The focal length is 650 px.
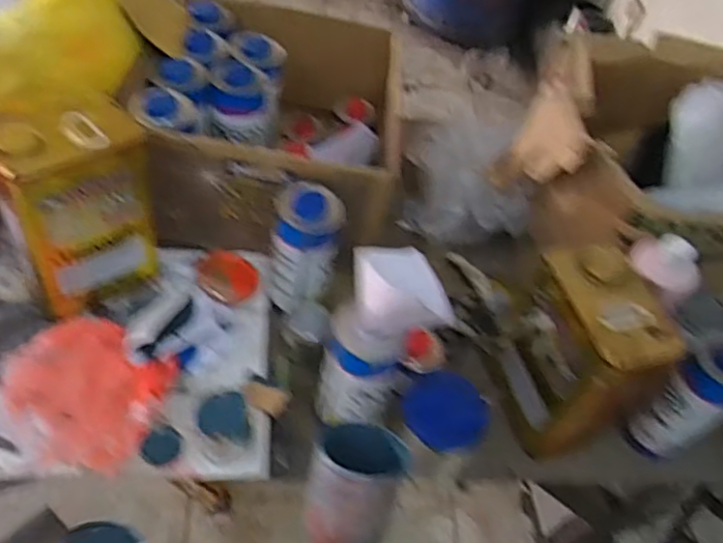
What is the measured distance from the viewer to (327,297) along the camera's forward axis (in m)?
0.917

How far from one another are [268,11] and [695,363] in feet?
2.956

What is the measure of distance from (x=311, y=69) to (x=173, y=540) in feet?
3.280

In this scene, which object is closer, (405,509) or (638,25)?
(405,509)

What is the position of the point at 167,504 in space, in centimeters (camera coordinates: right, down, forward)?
(-41.5, 49.7, 139.1)

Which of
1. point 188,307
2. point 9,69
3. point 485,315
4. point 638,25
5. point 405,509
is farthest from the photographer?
point 638,25

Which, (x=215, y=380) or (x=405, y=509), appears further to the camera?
(x=405, y=509)

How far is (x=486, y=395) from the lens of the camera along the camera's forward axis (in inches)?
37.38

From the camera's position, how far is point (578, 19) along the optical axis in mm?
2548

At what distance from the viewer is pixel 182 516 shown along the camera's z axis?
1.393 m

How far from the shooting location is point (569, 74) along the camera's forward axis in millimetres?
1024

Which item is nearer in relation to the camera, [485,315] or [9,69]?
[9,69]

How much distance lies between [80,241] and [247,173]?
0.761 ft

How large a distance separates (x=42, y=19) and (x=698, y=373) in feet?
2.895

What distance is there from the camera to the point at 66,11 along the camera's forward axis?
772 mm

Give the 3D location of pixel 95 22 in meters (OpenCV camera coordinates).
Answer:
(-0.328, -0.308, 0.805)

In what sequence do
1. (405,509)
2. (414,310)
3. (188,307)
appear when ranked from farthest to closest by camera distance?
1. (405,509)
2. (188,307)
3. (414,310)

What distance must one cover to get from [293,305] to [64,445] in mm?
332

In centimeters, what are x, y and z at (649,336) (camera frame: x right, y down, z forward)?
(32.2, 7.2, 72.7)

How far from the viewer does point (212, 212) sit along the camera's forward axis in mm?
960

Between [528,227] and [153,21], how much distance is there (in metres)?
0.650

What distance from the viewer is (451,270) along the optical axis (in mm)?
1062

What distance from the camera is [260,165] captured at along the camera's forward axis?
0.882 metres
